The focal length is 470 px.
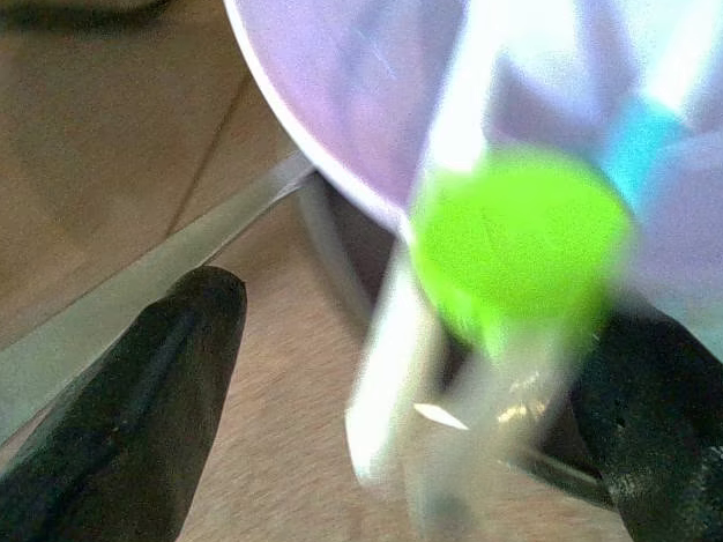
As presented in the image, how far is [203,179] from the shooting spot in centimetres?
16.6

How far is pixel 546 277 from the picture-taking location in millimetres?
62

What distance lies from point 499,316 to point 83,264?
5.48 inches

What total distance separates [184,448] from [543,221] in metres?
0.062

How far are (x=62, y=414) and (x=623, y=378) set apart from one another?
0.264 ft

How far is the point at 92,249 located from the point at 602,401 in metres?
0.153

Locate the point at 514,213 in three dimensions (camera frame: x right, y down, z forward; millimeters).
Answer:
(21, -8, 64)

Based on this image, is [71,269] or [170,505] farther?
[71,269]

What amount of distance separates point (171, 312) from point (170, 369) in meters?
0.012

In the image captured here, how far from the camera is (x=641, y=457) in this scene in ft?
0.224

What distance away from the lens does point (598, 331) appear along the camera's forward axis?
0.259ft

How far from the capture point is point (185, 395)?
0.069 m

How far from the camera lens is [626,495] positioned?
72mm

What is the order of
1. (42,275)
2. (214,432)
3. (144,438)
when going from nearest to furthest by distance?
(144,438), (214,432), (42,275)

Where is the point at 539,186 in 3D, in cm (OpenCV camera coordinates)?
(2.4, -1.2, 6.4)

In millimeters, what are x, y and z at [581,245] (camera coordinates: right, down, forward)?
(29, -3, 61)

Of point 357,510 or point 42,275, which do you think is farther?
point 42,275

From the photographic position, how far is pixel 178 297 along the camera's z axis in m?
0.079

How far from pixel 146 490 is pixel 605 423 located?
0.071m

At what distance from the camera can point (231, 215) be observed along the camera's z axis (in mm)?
156

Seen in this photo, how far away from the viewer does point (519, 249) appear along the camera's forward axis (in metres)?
0.063

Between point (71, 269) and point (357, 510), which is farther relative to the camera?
point (71, 269)

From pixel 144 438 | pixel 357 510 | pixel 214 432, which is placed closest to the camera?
pixel 144 438
